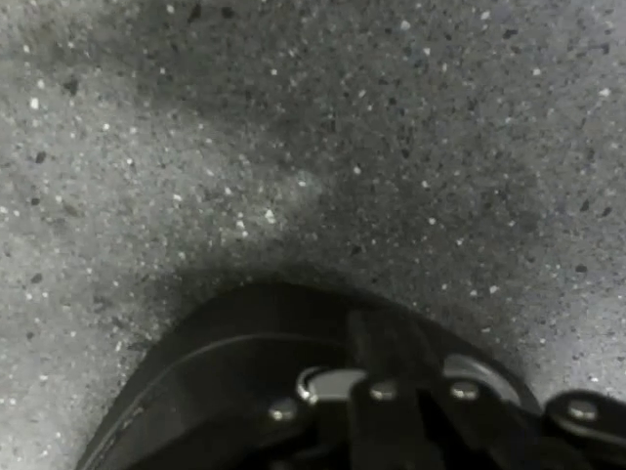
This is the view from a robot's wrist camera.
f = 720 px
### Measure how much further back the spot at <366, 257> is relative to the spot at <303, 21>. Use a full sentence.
The front-to-back separation from the spot at <303, 21> back to the spot at <366, 257> is 3.6cm.

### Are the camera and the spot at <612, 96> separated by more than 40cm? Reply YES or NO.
NO

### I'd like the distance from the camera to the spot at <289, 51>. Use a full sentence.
The spot at <289, 51> has a depth from the camera of 21.8cm.

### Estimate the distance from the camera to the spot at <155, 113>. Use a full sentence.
The scene depth at the spot at <155, 113> is 22.4cm.

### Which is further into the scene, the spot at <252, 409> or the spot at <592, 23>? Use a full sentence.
Given the spot at <252, 409> and the spot at <592, 23>, the farther one from the lens is the spot at <592, 23>.

